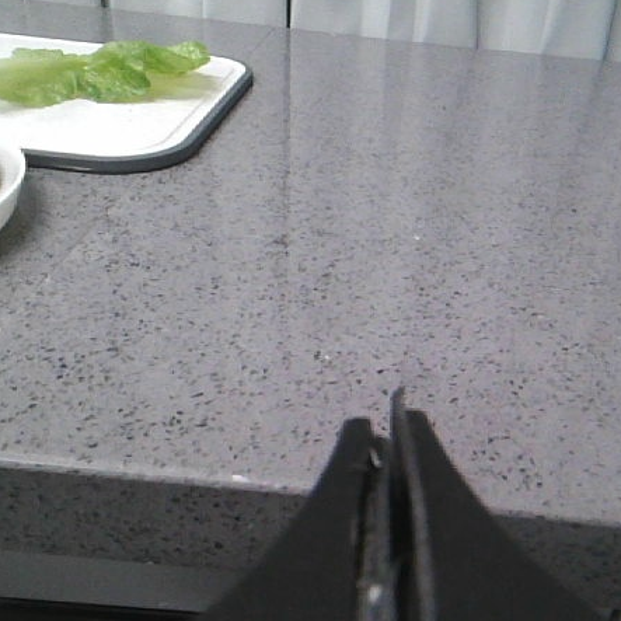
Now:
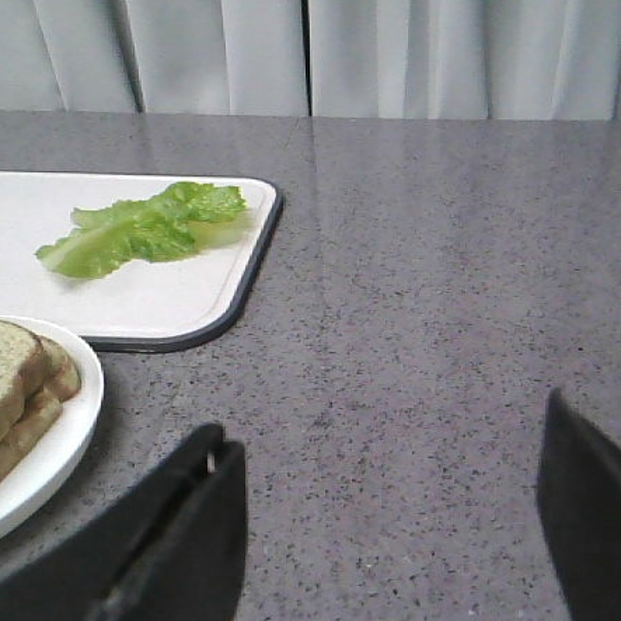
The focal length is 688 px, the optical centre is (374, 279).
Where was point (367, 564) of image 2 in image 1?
[327, 356]
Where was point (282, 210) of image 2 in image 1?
[251, 85]
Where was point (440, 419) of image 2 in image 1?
[418, 250]
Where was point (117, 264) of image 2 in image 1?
[59, 99]
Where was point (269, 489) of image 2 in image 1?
[215, 288]
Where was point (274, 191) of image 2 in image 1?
[243, 67]
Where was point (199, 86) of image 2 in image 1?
out of view
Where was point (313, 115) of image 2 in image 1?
[291, 27]
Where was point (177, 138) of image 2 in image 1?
[142, 27]
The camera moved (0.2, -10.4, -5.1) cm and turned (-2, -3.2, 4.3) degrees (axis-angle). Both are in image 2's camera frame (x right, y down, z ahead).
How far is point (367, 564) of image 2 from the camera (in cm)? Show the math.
In image 1: (327, 356)
Lens distortion: small
With the camera's turn undone = (327, 356) rotated by (2, 3.2, -4.3) degrees = (371, 334)
Parallax in y = 334 - 564 = -230 px
Pixels from centre = 334 - 279 = 55 px
Depth = (focal length × move down - pixels from centre × move ahead) / parallax = (688 × (-10.4) - 55 × (-5.1)) / (-230) = (-7155.2 - (-280.5)) / (-230) = -6874.7 / (-230) = 29.9 cm
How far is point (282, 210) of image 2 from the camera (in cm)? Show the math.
In image 1: (251, 85)
Lens distortion: small
With the camera's turn undone = (251, 85) rotated by (2, 3.2, -4.3) degrees = (274, 69)
Parallax in y = 69 - 210 = -141 px
Pixels from centre = 69 - 279 = -210 px
Depth = (focal length × move down - pixels from centre × move ahead) / parallax = (688 × (-10.4) - (-210) × (-5.1)) / (-141) = (-7155.2 - 1071) / (-141) = -8226.2 / (-141) = 58.3 cm
